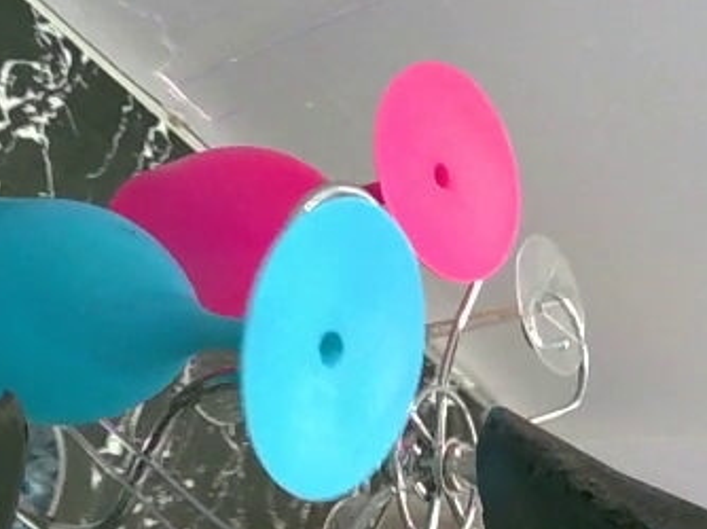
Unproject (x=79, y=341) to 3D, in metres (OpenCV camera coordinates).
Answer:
(-0.081, 0.023, 0.238)

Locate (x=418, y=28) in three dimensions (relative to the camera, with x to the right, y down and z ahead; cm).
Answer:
(4.3, -16.3, 59.3)

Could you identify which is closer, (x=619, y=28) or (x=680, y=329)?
(x=619, y=28)

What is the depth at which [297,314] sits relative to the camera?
0.195 meters

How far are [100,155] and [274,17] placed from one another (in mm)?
160

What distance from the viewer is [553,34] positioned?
585 mm

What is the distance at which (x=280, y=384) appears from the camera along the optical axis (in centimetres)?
19.0

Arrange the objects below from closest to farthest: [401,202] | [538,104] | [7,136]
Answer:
[401,202] < [7,136] < [538,104]

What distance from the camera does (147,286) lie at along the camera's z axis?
242 mm

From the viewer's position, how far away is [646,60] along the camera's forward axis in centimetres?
59.4

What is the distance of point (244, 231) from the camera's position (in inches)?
13.02

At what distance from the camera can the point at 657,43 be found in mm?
582

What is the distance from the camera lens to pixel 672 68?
0.599m

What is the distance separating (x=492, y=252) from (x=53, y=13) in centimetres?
42.7

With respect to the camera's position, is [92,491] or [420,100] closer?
[420,100]

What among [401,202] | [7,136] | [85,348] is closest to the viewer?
[85,348]

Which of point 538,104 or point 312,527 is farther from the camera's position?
point 312,527

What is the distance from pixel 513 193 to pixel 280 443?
156 millimetres

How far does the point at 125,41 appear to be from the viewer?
24.38 inches

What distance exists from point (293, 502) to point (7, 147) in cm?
38.4

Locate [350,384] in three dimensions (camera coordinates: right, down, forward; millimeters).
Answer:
(-1, 31, 212)

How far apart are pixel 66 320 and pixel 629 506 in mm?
184

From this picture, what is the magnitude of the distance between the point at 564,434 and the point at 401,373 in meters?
1.015
